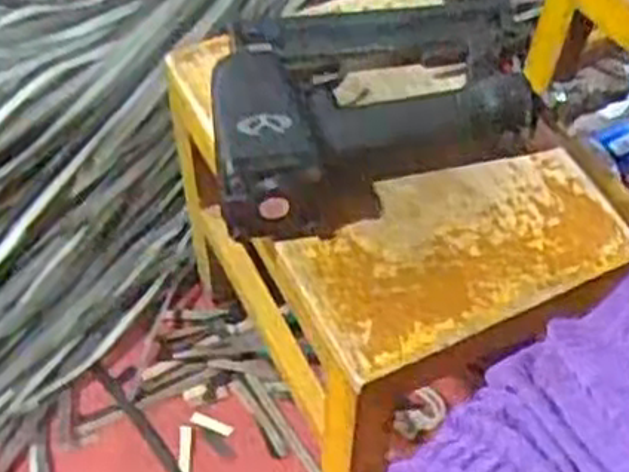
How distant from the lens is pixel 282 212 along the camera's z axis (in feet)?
1.92

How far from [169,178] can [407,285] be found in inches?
13.75

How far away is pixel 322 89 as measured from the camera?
62.6 cm

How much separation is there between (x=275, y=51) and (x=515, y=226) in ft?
0.60

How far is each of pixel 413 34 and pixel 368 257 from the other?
17.0 centimetres

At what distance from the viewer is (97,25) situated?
0.92 m

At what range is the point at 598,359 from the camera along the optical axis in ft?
0.92

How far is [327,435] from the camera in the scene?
69.3 centimetres

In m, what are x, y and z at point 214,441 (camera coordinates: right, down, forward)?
(-0.079, 0.164, 0.828)

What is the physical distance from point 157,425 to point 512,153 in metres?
0.37

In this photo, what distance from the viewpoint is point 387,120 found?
2.003ft

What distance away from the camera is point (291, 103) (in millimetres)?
593

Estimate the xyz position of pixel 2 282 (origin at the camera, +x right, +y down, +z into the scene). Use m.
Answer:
(-0.253, 0.038, 0.861)

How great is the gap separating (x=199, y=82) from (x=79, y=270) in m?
0.26

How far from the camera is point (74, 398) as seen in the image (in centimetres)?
83.2

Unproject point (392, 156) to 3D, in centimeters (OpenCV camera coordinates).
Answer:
(4.7, -4.7, 61.6)

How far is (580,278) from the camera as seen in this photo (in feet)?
1.94

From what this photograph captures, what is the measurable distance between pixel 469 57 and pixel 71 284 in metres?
0.39
